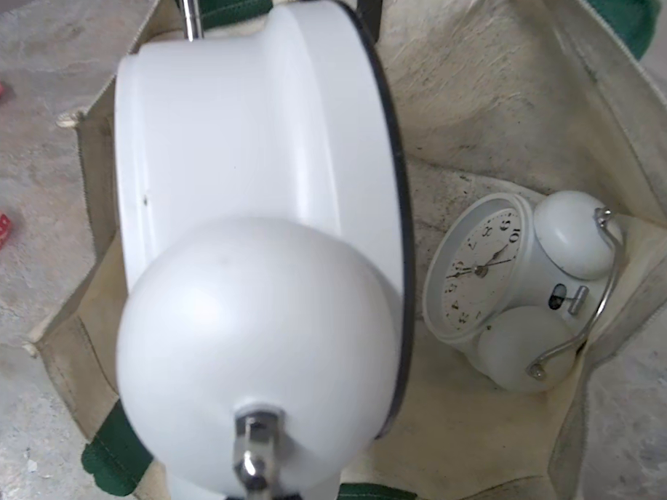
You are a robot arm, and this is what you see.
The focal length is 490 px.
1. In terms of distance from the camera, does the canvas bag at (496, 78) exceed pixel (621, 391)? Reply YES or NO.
NO
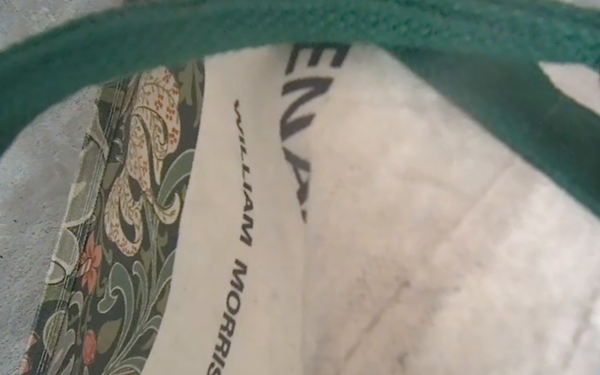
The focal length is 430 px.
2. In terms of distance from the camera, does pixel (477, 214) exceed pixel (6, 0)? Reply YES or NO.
NO
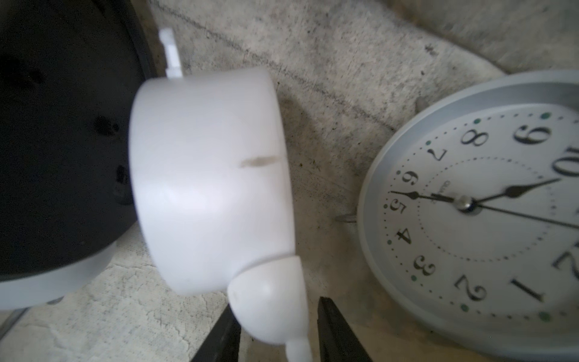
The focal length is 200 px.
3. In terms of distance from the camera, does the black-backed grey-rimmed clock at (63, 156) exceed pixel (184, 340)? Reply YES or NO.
NO
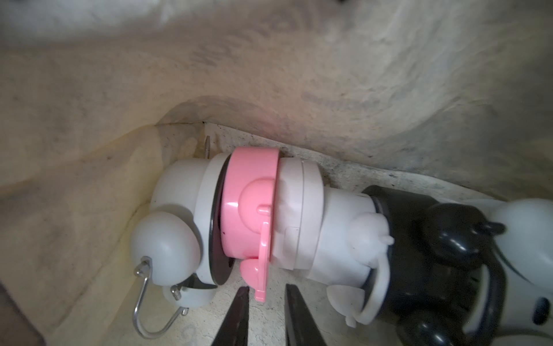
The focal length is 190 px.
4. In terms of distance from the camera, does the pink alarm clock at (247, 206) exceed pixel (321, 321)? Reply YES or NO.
NO
